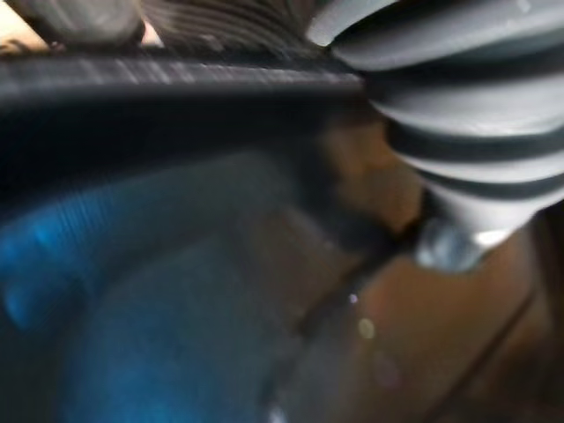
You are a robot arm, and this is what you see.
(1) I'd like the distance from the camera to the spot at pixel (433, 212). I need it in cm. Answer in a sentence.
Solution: In camera coordinates, the spot at pixel (433, 212) has a depth of 11.3 cm.
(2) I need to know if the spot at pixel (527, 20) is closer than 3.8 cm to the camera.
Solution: No.
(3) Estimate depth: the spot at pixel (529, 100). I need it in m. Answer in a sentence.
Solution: The spot at pixel (529, 100) is at a depth of 0.059 m.
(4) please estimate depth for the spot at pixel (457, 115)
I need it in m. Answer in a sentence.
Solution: Measured from the camera, the spot at pixel (457, 115) is 0.066 m away.
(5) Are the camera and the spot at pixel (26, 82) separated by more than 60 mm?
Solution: Yes.
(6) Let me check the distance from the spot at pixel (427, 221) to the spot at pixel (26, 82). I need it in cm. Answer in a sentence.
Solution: The distance separating the spot at pixel (427, 221) and the spot at pixel (26, 82) is roughly 19.8 cm.
